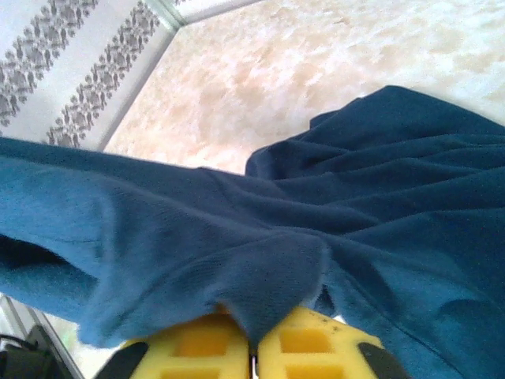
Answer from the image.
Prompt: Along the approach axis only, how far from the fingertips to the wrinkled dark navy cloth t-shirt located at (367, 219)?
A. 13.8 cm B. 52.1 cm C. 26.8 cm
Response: A. 13.8 cm

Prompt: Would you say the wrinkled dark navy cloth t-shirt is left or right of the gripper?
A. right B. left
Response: A. right

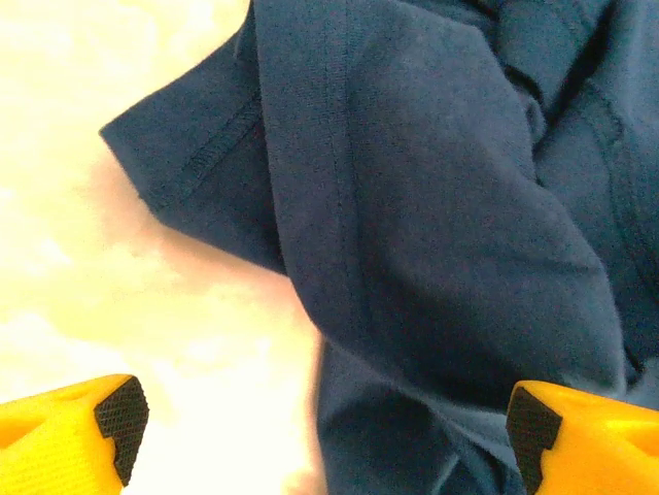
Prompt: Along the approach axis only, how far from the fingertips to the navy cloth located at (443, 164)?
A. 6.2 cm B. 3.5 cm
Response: B. 3.5 cm

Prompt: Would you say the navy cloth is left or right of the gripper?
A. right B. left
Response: A. right

